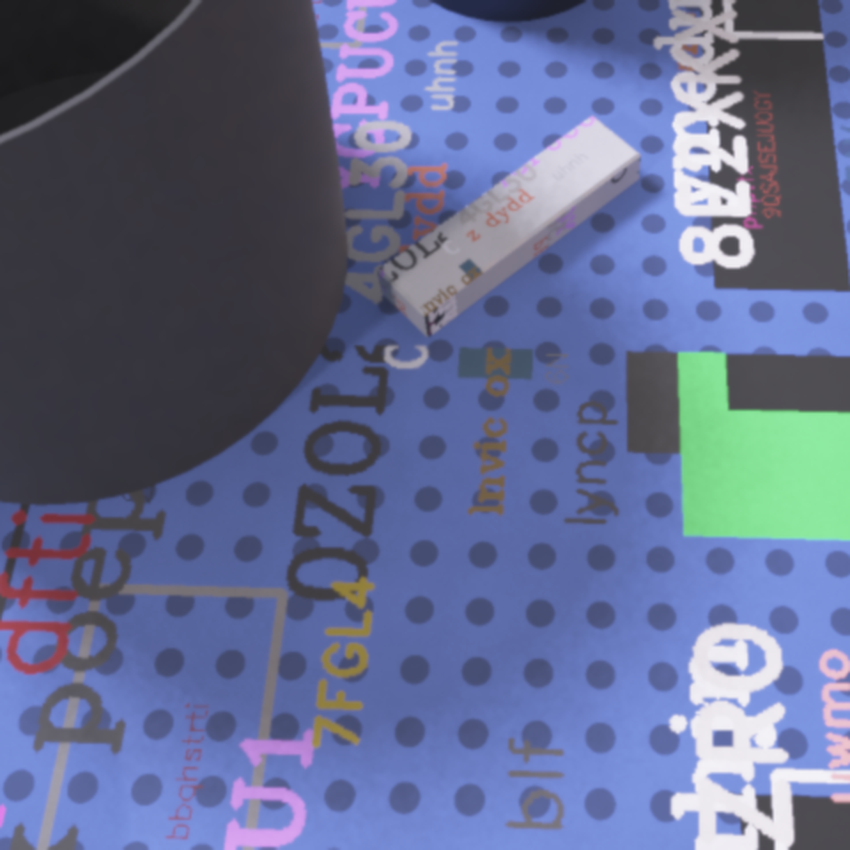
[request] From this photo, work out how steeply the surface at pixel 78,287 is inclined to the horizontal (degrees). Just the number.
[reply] 88
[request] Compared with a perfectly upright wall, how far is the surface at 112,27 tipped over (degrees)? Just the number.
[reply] 5
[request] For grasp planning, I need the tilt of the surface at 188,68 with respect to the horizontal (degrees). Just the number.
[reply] 90
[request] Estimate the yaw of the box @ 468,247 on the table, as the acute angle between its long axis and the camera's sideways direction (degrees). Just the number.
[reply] 40
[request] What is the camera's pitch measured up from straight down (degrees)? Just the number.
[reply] 28
